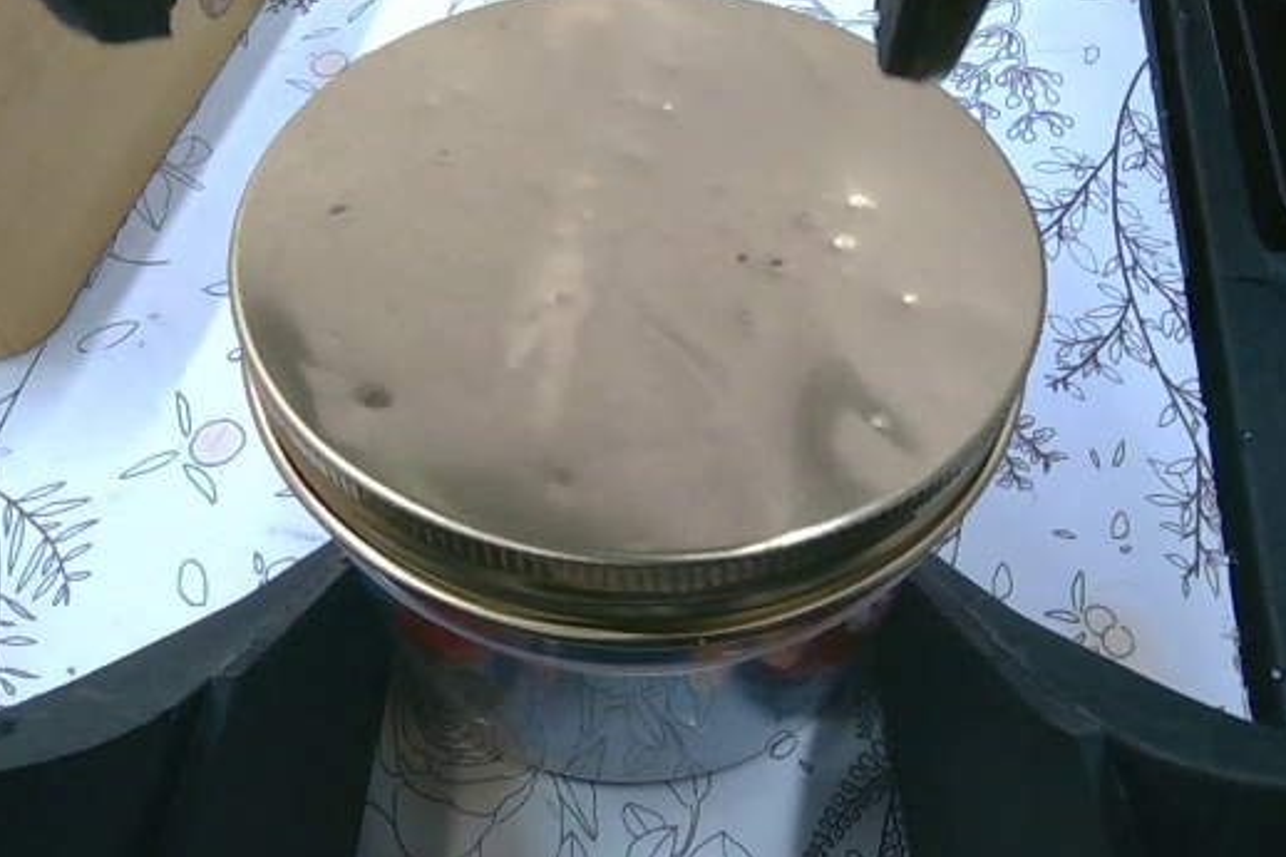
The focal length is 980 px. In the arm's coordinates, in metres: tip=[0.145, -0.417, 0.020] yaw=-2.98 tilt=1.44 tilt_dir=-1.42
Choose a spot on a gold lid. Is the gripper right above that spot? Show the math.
Gold lid: at (639, 291)
Spot straight below the gripper: (634, 554)
Offset right in the picture ≈ 0.000 m
Offset up in the picture ≈ -0.003 m
Picture right, in the arm's axes = (cos(yaw), sin(yaw)) = (cos(-2.98), sin(-2.98)) = (-0.987, -0.161)
Picture up, in the arm's axes = (-sin(yaw), cos(yaw)) = (0.161, -0.987)
Move = offset right * picture right + offset up * picture up = 0.000 * (-0.987, -0.161) + (-0.003) * (0.161, -0.987) = (0.000, 0.003) m
New position = tip + move = (0.145, -0.417) + (0.000, 0.003) = (0.145, -0.414) m
Length of the move = sqrt(0.000^2 + 0.003^2) = 0.003 m
Lined up (within 0.02 m)? 0.003 < 0.02, so yes
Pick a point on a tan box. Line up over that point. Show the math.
Tan box: at (18, 155)
Spot straight below the gripper: (634, 554)
Offset right in the picture ≈ -0.103 m
Offset up in the picture ≈ 0.061 m
Picture right, in the arm's axes = (cos(yaw), sin(yaw)) = (cos(-2.98), sin(-2.98)) = (-0.987, -0.161)
Picture up, in the arm's axes = (-sin(yaw), cos(yaw)) = (0.161, -0.987)
Move = offset right * picture right + offset up * picture up = -0.103 * (-0.987, -0.161) + 0.061 * (0.161, -0.987) = (0.111, -0.044) m
New position = tip + move = (0.145, -0.417) + (0.111, -0.044) = (0.256, -0.461) m
Length of the move = sqrt(0.111^2 + (-0.044)^2) = 0.119 m
Lined up before the move (within 0.02 m)? 0.119 >= 0.02, so no
